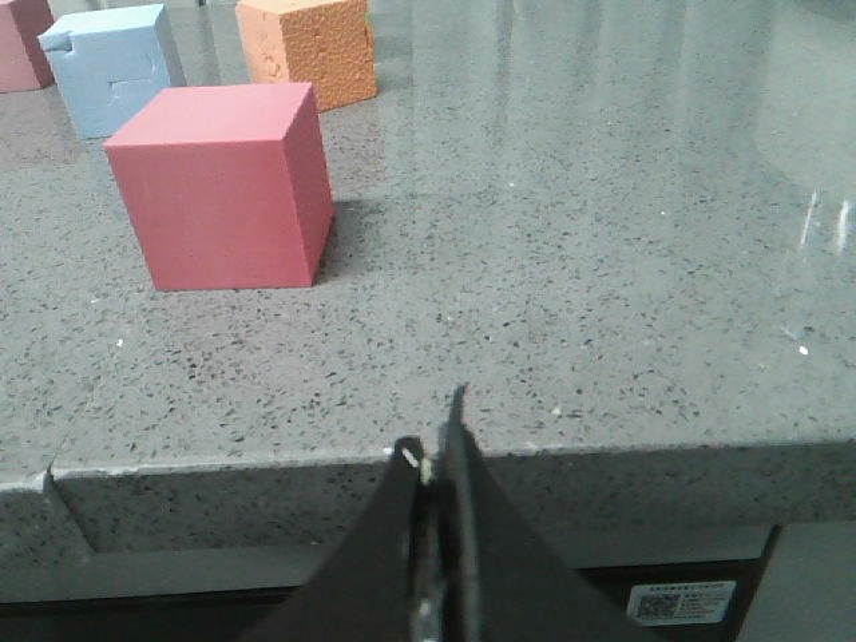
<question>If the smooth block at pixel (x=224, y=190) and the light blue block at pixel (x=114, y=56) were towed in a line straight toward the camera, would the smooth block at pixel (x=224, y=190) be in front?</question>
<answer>yes</answer>
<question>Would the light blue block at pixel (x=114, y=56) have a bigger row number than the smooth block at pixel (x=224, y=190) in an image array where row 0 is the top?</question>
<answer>no</answer>
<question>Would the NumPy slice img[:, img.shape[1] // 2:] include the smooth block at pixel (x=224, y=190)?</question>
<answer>no</answer>
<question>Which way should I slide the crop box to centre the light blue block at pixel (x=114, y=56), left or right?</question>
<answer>left</answer>
